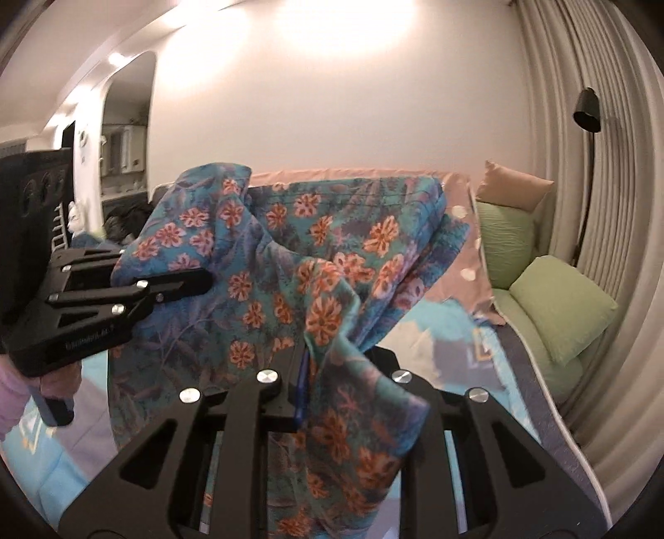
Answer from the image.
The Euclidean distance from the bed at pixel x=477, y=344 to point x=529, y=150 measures 129 cm.
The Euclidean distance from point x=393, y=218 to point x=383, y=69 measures 148 cm.
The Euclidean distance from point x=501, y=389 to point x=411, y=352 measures 24 cm.
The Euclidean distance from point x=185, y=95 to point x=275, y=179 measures 112 cm.
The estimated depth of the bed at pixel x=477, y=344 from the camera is 55 cm.
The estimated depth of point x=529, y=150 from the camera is 106 cm.
